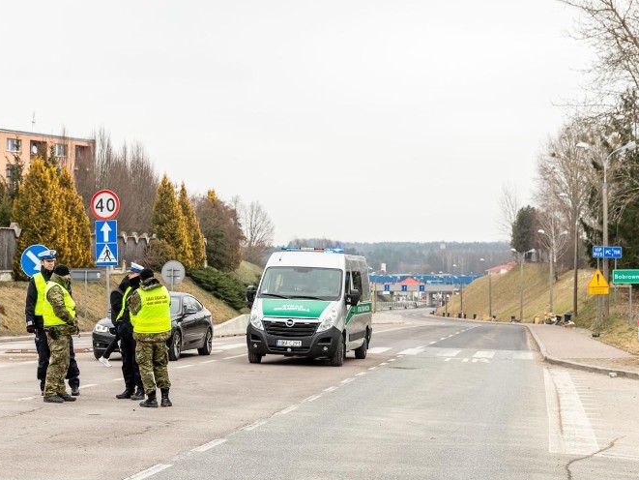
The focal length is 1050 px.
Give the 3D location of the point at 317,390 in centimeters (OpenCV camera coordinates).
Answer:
(-3, 234, 1637)

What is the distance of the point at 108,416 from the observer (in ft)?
40.6

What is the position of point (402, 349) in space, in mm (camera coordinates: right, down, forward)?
(2403, 3171, 30411)

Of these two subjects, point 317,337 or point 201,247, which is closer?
point 317,337

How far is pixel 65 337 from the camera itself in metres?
13.7

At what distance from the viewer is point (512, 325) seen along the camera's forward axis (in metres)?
76.2

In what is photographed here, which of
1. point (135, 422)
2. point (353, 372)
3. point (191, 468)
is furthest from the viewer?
point (353, 372)

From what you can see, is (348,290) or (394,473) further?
(348,290)

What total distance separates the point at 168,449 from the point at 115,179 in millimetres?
67949

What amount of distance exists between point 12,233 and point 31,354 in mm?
23747

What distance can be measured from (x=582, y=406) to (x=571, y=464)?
18.2ft

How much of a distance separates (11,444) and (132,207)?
2608 inches

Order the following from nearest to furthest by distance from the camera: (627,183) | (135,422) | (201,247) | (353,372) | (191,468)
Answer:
(191,468)
(135,422)
(353,372)
(627,183)
(201,247)

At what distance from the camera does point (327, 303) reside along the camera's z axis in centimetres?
2144

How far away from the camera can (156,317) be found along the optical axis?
44.3 feet

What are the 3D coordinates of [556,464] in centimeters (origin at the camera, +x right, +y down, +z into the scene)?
(212, 201, 944)

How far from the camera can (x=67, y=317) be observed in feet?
44.8

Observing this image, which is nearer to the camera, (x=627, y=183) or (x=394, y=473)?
(x=394, y=473)

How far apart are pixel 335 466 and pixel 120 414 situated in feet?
14.5

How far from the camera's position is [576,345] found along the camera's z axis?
32424 millimetres

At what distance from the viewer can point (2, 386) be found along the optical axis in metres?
15.9

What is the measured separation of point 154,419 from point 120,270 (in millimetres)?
50341

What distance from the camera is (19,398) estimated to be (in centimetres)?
1419
